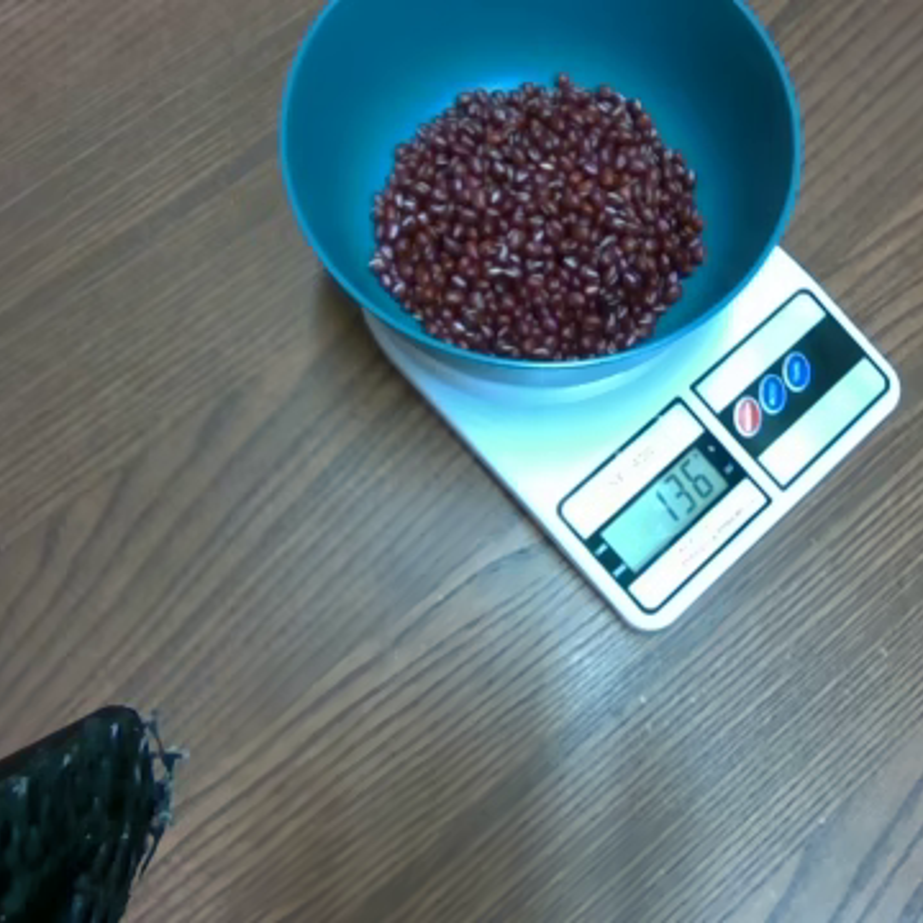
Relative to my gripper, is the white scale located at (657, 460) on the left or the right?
right

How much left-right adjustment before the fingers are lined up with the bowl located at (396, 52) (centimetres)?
left 6.1 cm

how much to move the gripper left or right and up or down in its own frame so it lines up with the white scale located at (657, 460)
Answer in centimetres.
right 3.7 cm / down 6.9 cm

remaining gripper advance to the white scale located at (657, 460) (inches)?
8.7 in

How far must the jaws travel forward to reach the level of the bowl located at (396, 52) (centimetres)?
26.8 cm

